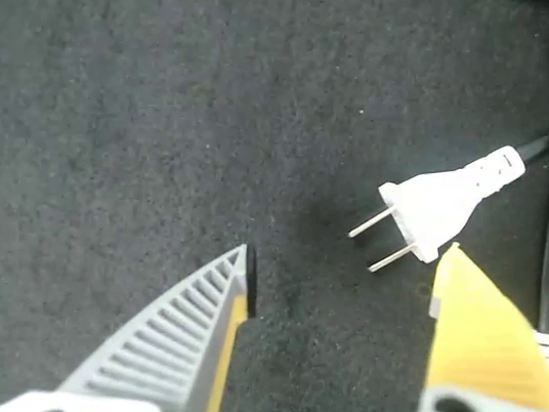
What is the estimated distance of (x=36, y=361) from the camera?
15.7 cm

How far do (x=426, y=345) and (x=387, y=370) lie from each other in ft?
0.05

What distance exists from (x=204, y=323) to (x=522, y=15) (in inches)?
4.66

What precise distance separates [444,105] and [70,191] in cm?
11.6

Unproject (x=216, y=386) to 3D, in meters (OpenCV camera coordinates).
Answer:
(-0.012, 0.037, 0.099)

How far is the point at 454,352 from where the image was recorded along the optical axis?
90mm

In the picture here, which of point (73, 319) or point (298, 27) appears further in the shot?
point (73, 319)

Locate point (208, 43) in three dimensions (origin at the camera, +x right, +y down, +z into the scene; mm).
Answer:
(-19, -47, 135)

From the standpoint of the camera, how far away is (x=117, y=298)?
0.15 metres

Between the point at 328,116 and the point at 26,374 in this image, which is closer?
the point at 328,116

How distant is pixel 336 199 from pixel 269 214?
0.069 ft

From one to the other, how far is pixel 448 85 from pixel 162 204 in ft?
0.30

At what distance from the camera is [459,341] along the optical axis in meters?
0.09

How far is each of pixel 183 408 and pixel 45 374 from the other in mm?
102

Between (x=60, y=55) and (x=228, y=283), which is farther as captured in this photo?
(x=60, y=55)

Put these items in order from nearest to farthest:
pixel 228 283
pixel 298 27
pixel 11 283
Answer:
pixel 228 283
pixel 298 27
pixel 11 283

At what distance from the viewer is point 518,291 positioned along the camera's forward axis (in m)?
0.14

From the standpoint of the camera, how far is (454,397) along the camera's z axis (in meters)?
0.08

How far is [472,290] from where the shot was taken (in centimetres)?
10.8

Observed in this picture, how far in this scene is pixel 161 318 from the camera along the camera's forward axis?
99 mm

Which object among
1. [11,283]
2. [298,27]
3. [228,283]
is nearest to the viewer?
[228,283]

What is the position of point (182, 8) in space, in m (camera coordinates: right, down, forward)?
(-0.026, -0.057, 0.133)

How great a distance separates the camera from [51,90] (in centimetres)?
14.0
